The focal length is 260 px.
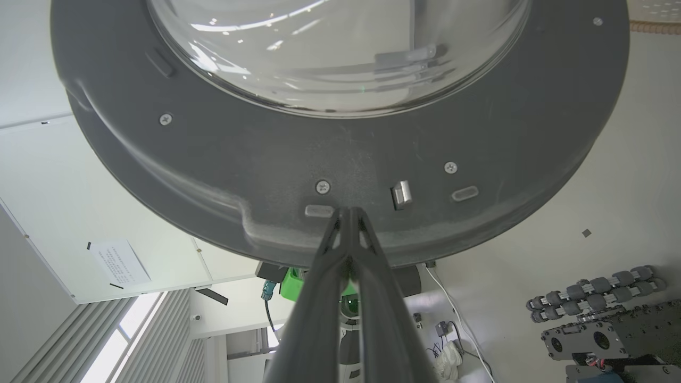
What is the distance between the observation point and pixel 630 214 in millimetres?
456

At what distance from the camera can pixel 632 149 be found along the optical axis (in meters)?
0.444
